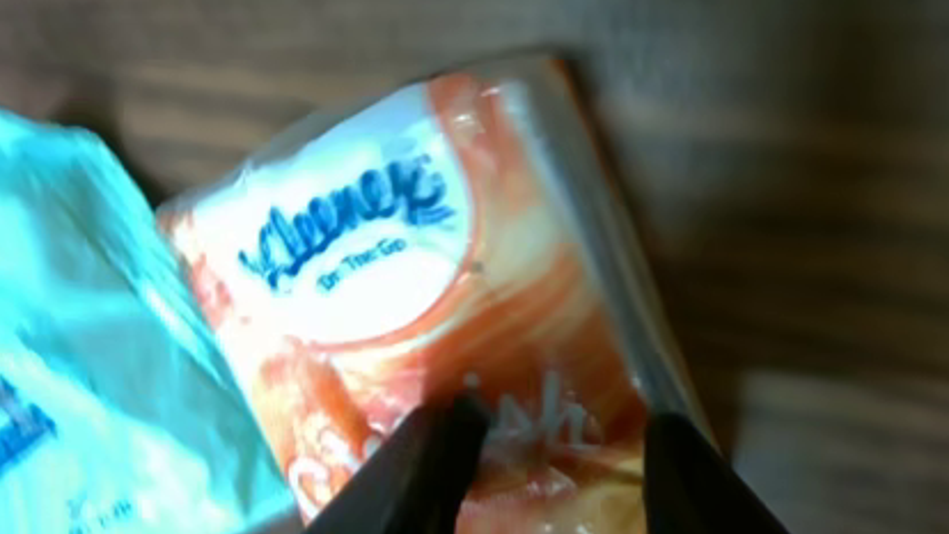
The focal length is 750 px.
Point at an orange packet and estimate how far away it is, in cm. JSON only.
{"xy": [409, 250], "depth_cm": 9.0}
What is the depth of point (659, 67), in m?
0.102
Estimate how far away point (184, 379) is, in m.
0.120
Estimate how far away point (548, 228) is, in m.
0.089
